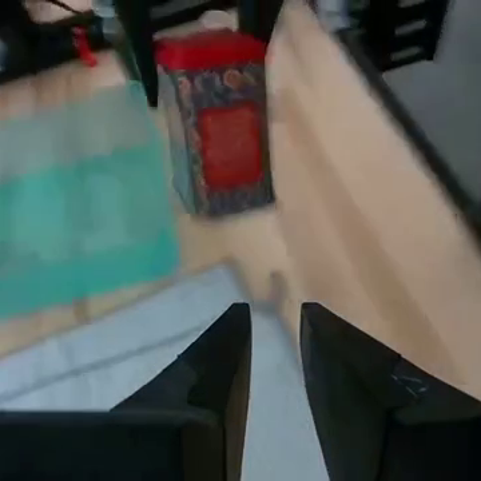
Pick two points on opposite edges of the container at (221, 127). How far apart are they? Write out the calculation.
Physical size ≈ 4.6 cm
Edge pixels: (166, 123), (266, 119)
Size in the image = √((266 - 166)² + (123 - 119)²) = 100 px
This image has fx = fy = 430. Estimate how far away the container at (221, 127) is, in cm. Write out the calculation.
Depth = focal length · physical size / size in the image = 430 · 4.6 / 100 = 19.8 cm
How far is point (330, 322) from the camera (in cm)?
9.2
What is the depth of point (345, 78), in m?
0.462
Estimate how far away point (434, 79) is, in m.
1.592
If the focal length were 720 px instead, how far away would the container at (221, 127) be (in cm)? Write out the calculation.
Depth = focal length · physical size / size in the image = 720 · 4.6 / 100 = 33.1 cm
